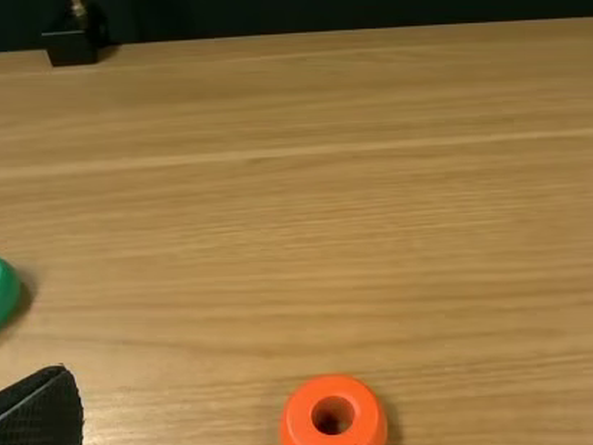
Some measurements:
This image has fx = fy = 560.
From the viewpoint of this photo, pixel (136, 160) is 423 millimetres away.
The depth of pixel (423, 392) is 253 millimetres.
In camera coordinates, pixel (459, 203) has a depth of 351 millimetres.
